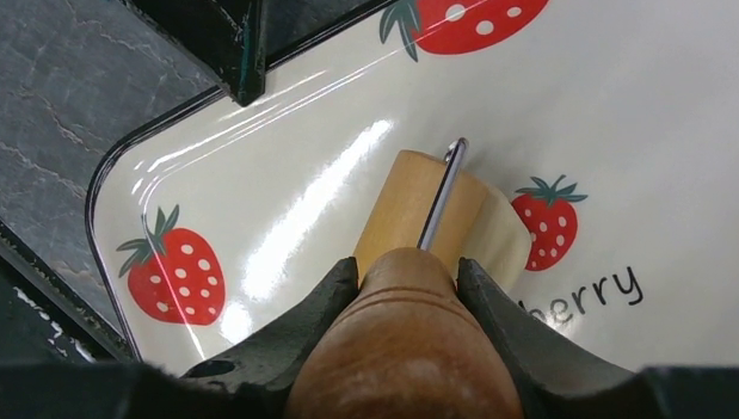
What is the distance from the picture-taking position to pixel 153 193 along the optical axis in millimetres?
273

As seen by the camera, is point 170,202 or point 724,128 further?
point 170,202

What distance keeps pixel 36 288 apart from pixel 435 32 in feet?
0.828

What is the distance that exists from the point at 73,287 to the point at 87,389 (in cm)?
29.3

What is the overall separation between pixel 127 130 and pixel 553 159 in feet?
0.716

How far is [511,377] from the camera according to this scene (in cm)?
7.3

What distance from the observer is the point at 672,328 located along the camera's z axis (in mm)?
211

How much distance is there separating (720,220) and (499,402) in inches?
7.63

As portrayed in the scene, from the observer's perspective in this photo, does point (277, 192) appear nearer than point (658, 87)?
No

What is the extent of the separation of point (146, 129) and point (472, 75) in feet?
0.539

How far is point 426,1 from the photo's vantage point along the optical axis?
0.783 ft

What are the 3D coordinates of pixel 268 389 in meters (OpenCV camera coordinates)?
(-0.012, 0.021, 0.062)

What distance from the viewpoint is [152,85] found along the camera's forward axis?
10.98 inches

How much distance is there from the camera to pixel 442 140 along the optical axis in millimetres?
237

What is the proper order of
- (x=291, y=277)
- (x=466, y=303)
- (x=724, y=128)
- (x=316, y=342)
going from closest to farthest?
(x=316, y=342) < (x=466, y=303) < (x=724, y=128) < (x=291, y=277)

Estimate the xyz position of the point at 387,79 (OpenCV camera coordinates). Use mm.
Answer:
(9, -62, 244)

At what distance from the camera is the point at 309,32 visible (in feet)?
0.843

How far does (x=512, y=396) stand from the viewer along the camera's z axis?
0.069 m

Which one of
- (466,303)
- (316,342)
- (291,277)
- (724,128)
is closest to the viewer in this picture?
(316,342)

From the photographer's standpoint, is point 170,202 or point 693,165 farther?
point 170,202

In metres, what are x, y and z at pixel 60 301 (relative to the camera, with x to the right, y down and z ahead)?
(-0.166, 0.050, 0.292)

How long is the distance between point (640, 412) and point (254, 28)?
22.0 cm

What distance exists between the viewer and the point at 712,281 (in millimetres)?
207
